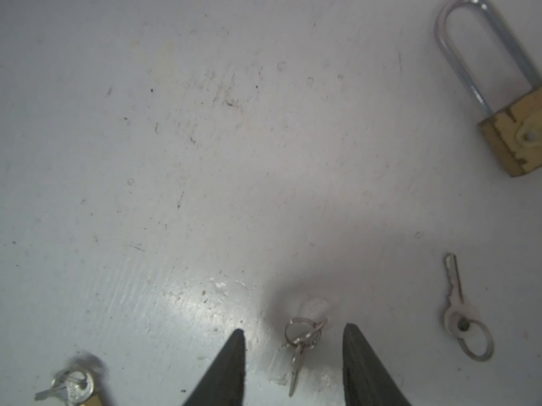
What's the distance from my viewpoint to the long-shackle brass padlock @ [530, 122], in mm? The long-shackle brass padlock @ [530, 122] sits about 81 millimetres away.
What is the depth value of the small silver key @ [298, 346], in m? It's about 0.106 metres away.
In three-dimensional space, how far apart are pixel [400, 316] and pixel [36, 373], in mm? About 203 millimetres, straight-line.
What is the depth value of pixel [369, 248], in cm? About 10.2 centimetres.
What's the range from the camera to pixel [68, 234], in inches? The camera is 5.4 inches from pixel [68, 234].
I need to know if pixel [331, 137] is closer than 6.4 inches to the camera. yes
